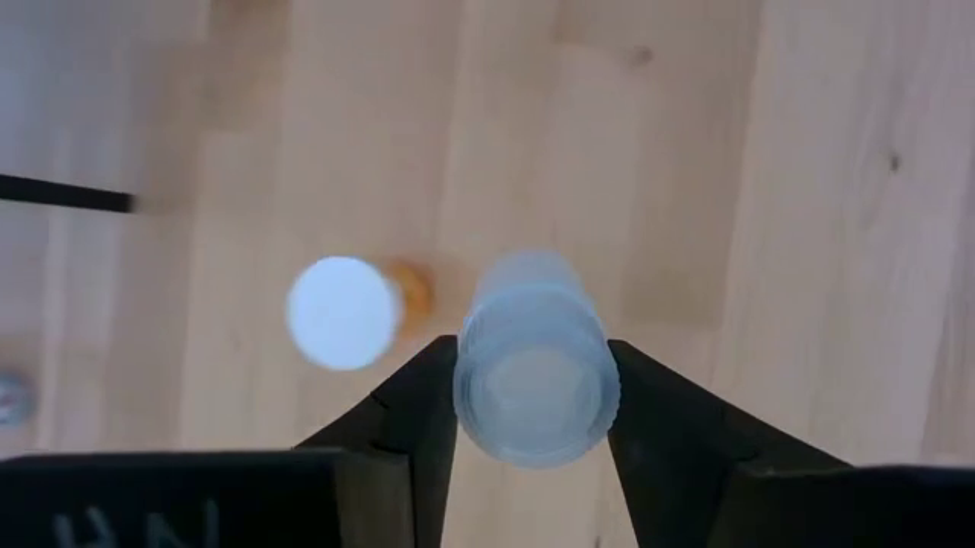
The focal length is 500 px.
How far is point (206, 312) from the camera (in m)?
0.277
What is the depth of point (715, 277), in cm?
23.4
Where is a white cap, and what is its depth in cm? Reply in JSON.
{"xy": [348, 309], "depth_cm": 19.3}
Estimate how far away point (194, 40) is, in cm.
27.1
